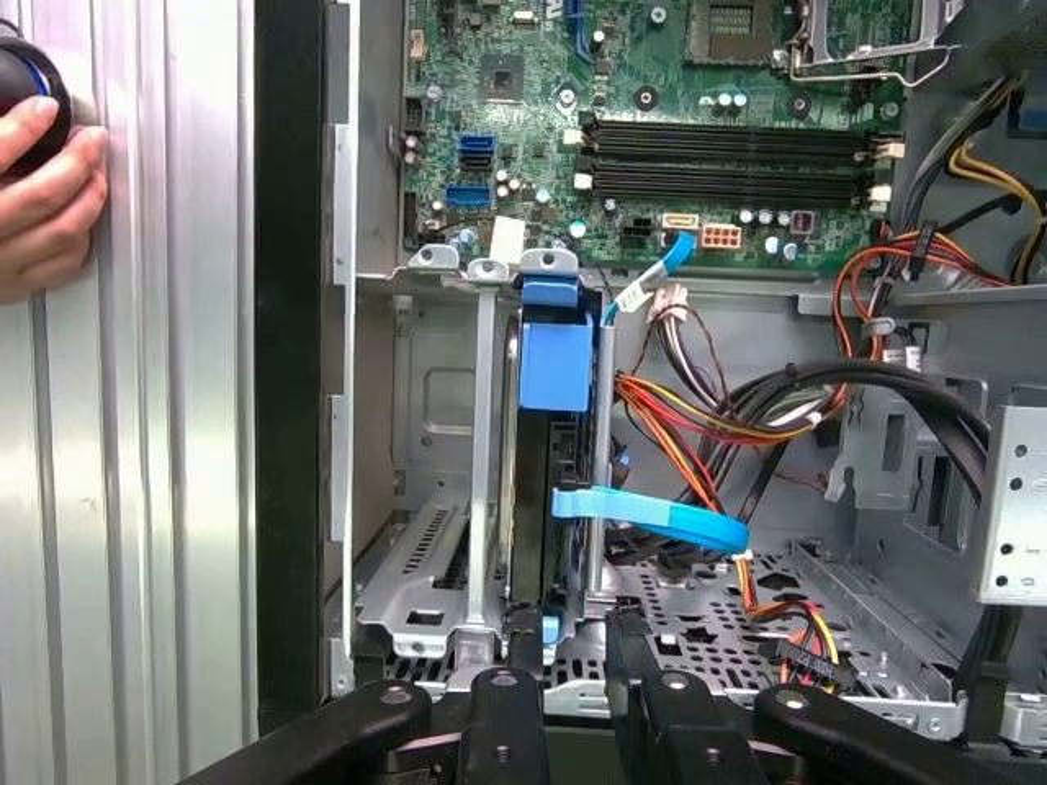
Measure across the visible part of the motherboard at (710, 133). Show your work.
True size ≈ 24.4 cm
Opposite edges: (401, 126), (898, 138)
Size in the image = sqrt((898 - 401)^2 + (138 - 126)^2) = 497 px
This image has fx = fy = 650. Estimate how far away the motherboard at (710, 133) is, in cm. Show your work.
Depth = focal length * true size / size in the image = 650 * 24.4 / 497 = 31.9 cm
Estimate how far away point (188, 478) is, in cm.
37.4
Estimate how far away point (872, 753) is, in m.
0.093
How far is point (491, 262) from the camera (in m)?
0.197
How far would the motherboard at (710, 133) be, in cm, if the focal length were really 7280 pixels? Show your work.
Depth = focal length * true size / size in the image = 7280 * 24.4 / 497 = 357.4 cm
